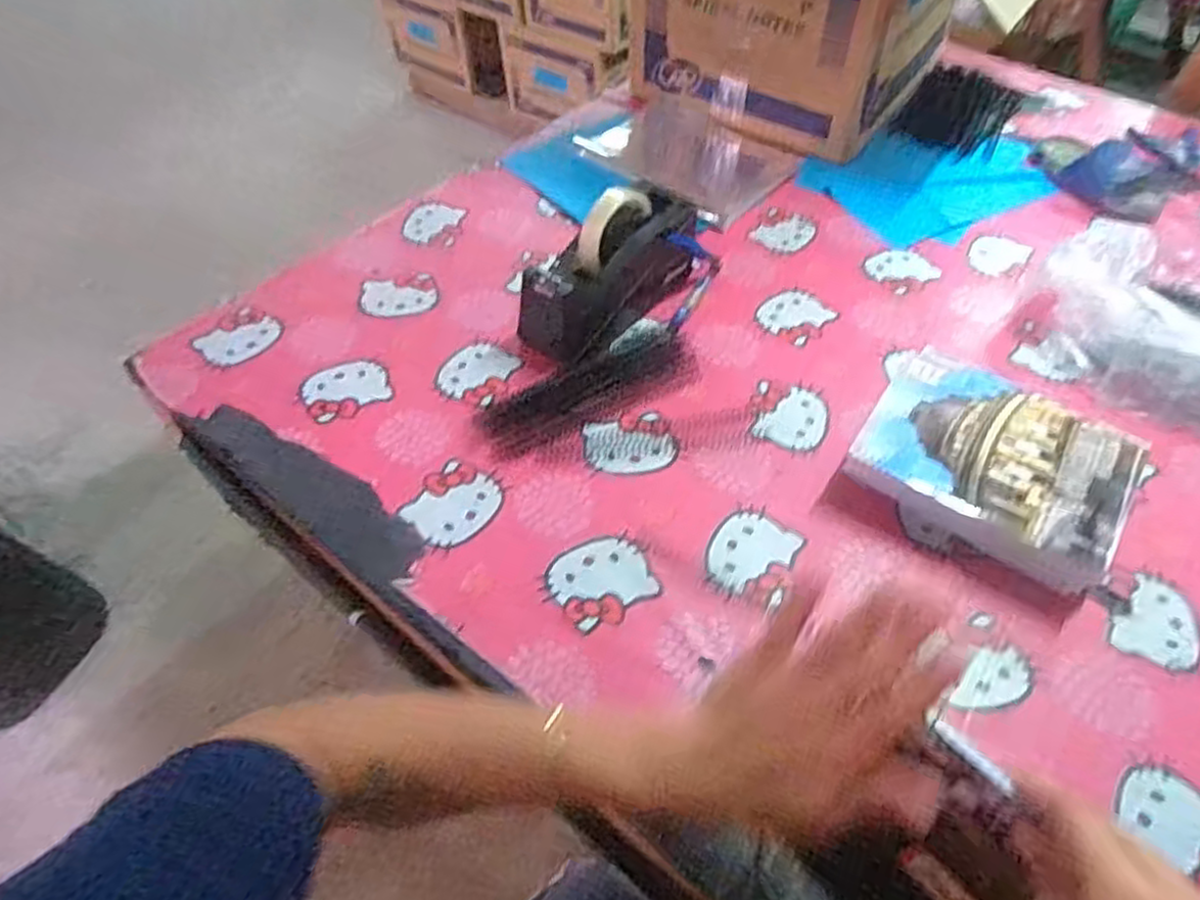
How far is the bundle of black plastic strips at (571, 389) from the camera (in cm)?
69.4
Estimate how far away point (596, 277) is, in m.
0.69
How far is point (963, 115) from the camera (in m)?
1.07
